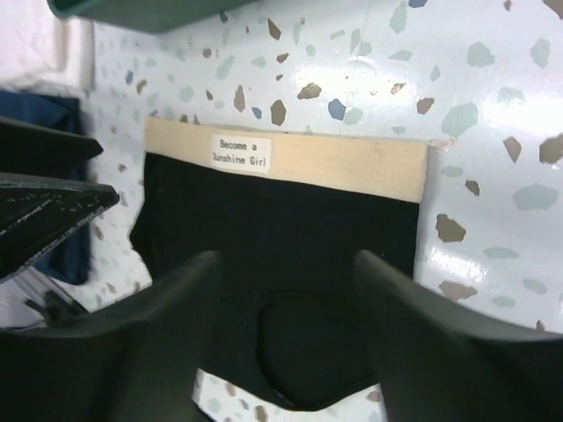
Input: Left/right offset of the navy garment at column 67, row 263 with respect to the end effector?
Output: Left by 28.5 centimetres.
Input: What's the along-axis gap between the gripper tips and the beige waistband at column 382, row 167?
Output: Approx. 8.8 centimetres.
Input: how far is the hand from the underwear at column 288, row 206 at the finger tips
Output: Approx. 12.3 centimetres.
